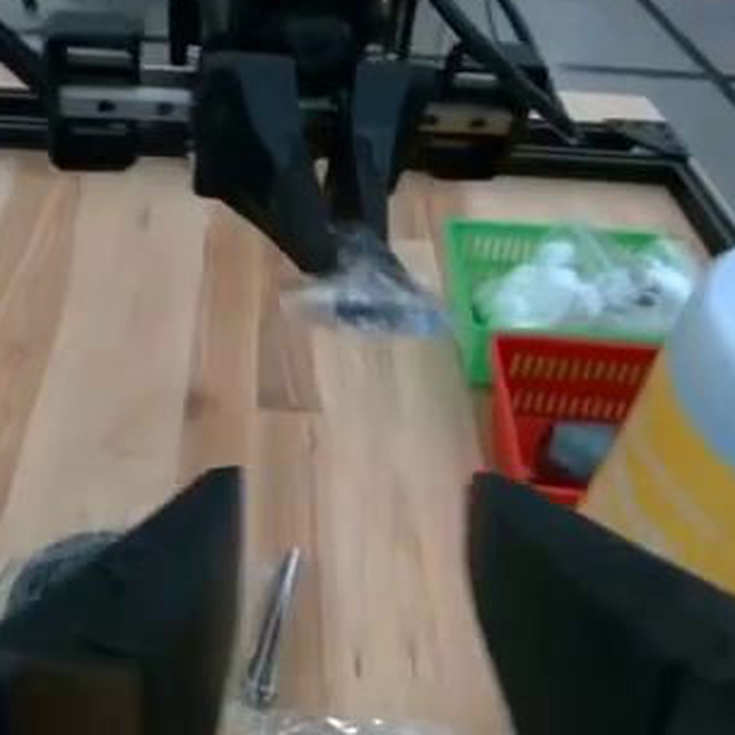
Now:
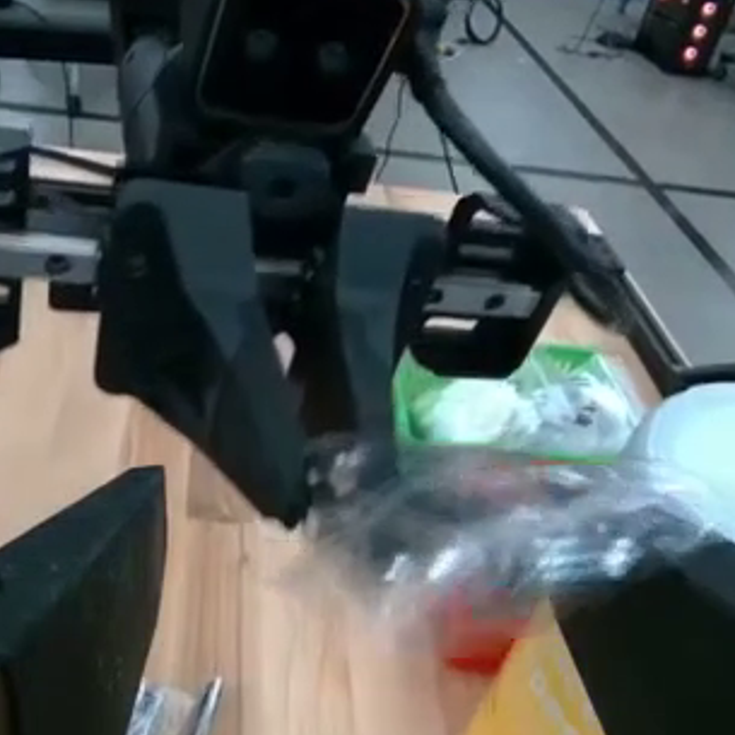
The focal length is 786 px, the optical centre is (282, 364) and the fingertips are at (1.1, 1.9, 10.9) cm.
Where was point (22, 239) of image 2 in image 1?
[140, 92]
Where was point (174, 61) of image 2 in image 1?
out of view
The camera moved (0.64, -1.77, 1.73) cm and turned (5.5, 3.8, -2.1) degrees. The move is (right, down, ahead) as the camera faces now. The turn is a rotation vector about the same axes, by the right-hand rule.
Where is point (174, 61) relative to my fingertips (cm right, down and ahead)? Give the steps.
Same point in image 1: out of view, so can't triangulate
Depth by eye ~ 20.8 cm
Right of the camera = (x - centre x) * depth / focal length = (174 - 282) * 20.8 / 786 = -2.9 cm
Down from the camera = (y - centre y) * depth / focal length = (61 - 364) * 20.8 / 786 = -8.0 cm
Offset = (right, down, depth) - fingertips = (-2.9, -8.0, 20.8) - (1.1, 1.9, 10.9) = (-4.0, -9.9, 9.9) cm
Would closing now pinch that exact spot? no
